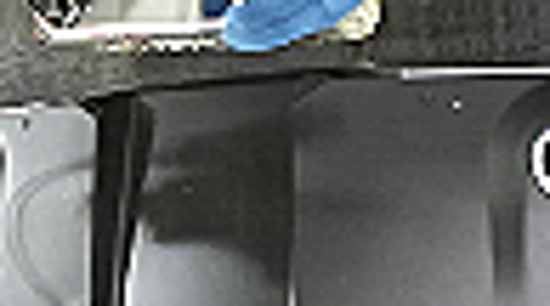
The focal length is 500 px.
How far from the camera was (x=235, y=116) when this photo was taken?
17.31 inches

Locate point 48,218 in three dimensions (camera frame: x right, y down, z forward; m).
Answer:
(-0.219, 0.064, 0.457)

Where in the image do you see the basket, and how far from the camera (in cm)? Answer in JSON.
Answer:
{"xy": [127, 31], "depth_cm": 53.2}

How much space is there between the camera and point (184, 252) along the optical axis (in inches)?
17.19

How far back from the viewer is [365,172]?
351 millimetres

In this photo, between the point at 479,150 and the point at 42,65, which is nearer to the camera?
the point at 479,150

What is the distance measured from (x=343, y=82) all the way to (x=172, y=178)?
18.6 cm

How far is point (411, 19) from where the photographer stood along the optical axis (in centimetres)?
59.3

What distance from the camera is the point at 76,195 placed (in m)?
0.446

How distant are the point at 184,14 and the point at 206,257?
38.0cm

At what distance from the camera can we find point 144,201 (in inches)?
18.13

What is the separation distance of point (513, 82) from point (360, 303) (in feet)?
0.563

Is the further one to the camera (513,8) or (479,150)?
(513,8)

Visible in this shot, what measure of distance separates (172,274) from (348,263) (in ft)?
0.548

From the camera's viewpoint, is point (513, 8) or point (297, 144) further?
point (513, 8)

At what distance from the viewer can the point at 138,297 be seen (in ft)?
1.471

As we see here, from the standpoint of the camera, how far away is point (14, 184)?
477 millimetres

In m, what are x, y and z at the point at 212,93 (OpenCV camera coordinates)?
(-0.058, -0.055, 0.453)
